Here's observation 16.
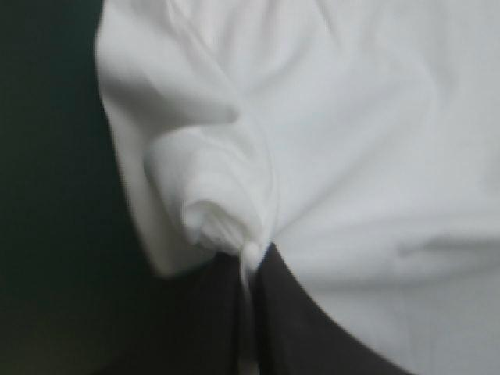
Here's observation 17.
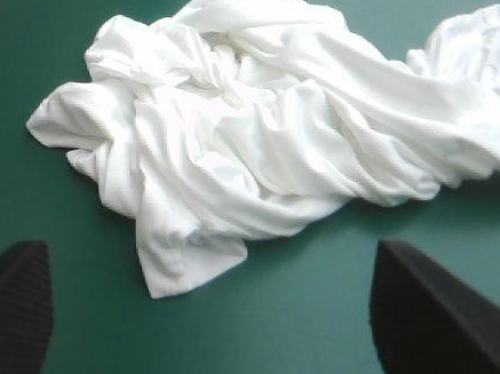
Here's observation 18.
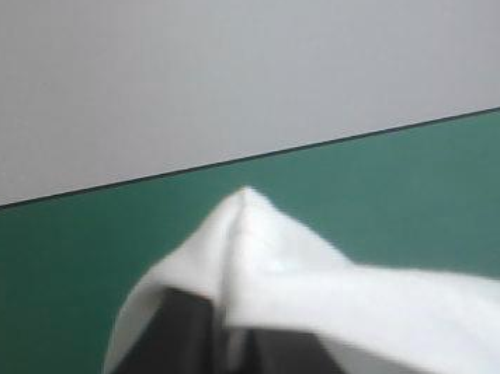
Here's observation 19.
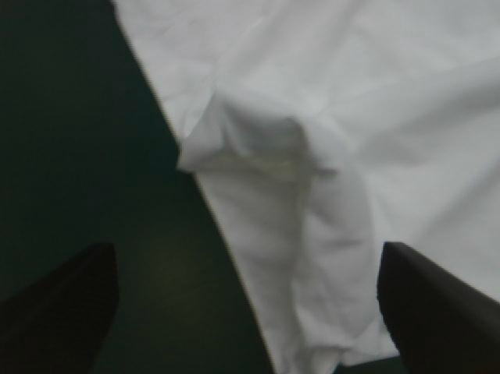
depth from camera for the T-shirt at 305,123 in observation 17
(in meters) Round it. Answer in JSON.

{"value_m": 0.35}

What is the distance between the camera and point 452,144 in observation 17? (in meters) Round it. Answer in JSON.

{"value_m": 0.34}

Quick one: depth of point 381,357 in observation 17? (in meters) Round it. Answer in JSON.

{"value_m": 0.12}

